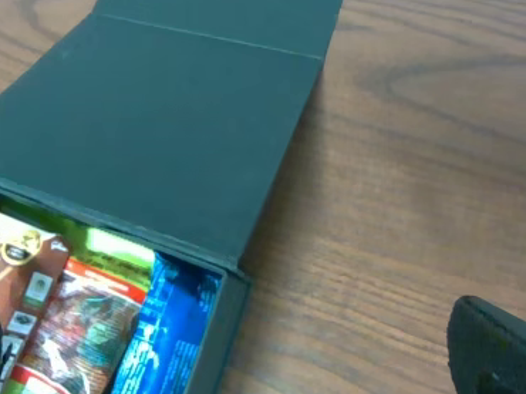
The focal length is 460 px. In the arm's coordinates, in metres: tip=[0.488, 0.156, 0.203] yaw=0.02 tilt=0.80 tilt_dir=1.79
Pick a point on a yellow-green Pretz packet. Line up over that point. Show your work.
Yellow-green Pretz packet: pixel (103, 251)
Where the gripper would land: (284, 334)
Offset right in the image ≈ -0.116 m
Offset up in the image ≈ 0.051 m
Image right, in the arm's axes = (cos(yaw), sin(yaw)) = (cos(0.02), sin(0.02)) = (1.000, 0.020)
Image up, in the arm's axes = (-sin(yaw), cos(yaw)) = (-0.020, 1.000)
Move = offset right × image right + offset up × image up = -0.116 × (1.000, 0.020) + 0.051 × (-0.020, 1.000) = (-0.117, 0.049) m
Goal = tip + move = (0.488, 0.156) + (-0.117, 0.049) = (0.371, 0.205) m
Distance to move = √((-0.117)² + 0.049²) = 0.127 m
Lined up to begin with (within 0.02 m)? 0.127 ≥ 0.02, so no
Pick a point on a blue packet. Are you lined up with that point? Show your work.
Blue packet: pixel (159, 357)
Where the gripper would land: (284, 334)
Offset right in the image ≈ -0.066 m
Offset up in the image ≈ -0.013 m
Image right, in the arm's axes = (cos(yaw), sin(yaw)) = (cos(0.02), sin(0.02)) = (1.000, 0.020)
Image up, in the arm's axes = (-sin(yaw), cos(yaw)) = (-0.020, 1.000)
Move = offset right × image right + offset up × image up = -0.066 × (1.000, 0.020) + (-0.013) × (-0.020, 1.000) = (-0.066, -0.014) m
Goal = tip + move = (0.488, 0.156) + (-0.066, -0.014) = (0.422, 0.142) m
Distance to move = √((-0.066)² + (-0.014)²) = 0.067 m
Lined up (within 0.02 m)? 0.067 ≥ 0.02, so no
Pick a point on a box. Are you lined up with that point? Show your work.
Box: pixel (131, 138)
Where the gripper would land: (284, 334)
Offset right in the image ≈ -0.086 m
Offset up in the image ≈ 0.115 m
Image right, in the arm's axes = (cos(yaw), sin(yaw)) = (cos(0.02), sin(0.02)) = (1.000, 0.020)
Image up, in the arm's axes = (-sin(yaw), cos(yaw)) = (-0.020, 1.000)
Move = offset right × image right + offset up × image up = -0.086 × (1.000, 0.020) + 0.115 × (-0.020, 1.000) = (-0.088, 0.113) m
Goal = tip + move = (0.488, 0.156) + (-0.088, 0.113) = (0.400, 0.269) m
Distance to move = √((-0.088)² + 0.113²) = 0.143 m
Lined up (within 0.02 m)? 0.143 ≥ 0.02, so no
